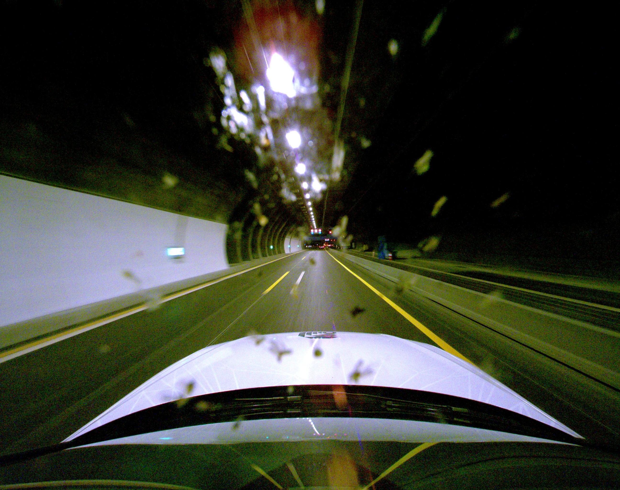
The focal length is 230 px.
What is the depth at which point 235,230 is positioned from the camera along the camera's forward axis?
61.3ft

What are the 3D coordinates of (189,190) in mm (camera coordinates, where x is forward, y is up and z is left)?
(10380, 2329, 5589)

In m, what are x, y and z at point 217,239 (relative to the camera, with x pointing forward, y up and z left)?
(14.81, 0.24, 6.22)

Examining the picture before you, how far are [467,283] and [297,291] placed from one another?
6.23 meters

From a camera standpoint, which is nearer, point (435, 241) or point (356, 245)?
point (435, 241)

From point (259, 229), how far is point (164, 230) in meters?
15.3

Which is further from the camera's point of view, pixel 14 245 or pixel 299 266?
pixel 299 266

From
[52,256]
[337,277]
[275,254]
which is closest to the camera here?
[52,256]

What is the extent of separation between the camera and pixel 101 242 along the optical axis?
6979mm

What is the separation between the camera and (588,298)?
612 cm

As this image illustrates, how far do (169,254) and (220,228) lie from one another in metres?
5.21

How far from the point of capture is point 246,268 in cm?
1548

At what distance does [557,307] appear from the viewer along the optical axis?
5305mm

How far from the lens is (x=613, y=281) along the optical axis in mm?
7712

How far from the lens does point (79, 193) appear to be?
6.13 meters

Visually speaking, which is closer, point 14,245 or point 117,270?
point 14,245

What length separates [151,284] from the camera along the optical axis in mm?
8664

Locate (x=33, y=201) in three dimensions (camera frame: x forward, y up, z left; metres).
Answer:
(5.23, 0.94, 6.32)

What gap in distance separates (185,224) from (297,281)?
6.17m

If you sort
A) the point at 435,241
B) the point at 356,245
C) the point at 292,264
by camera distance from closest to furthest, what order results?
1. the point at 292,264
2. the point at 435,241
3. the point at 356,245

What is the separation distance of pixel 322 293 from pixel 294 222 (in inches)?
1459

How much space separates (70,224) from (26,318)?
243 centimetres

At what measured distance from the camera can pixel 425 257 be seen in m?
22.0
